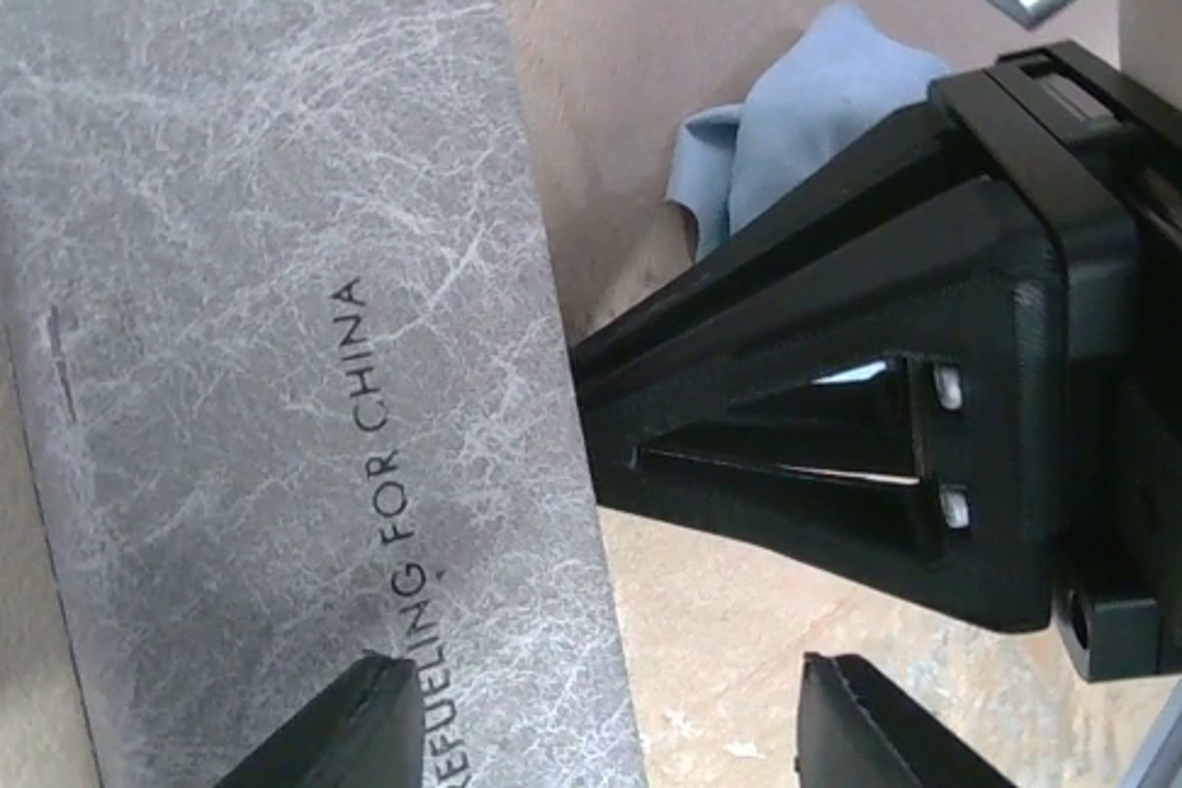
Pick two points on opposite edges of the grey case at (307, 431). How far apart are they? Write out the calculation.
Real size ≈ 6.4 cm
Edges: (37, 482), (568, 382)
Size in pixels = sqrt((568 - 37)^2 + (482 - 382)^2) = 540 px
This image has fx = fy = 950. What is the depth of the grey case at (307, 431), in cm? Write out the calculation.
Depth = focal length * real size / size in pixels = 950 * 6.4 / 540 = 11.3 cm
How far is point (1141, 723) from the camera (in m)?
0.292
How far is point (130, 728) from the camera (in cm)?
9.9
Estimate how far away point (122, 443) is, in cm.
9.9
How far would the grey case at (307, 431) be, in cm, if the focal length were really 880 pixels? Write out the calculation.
Depth = focal length * real size / size in pixels = 880 * 6.4 / 540 = 10.4 cm
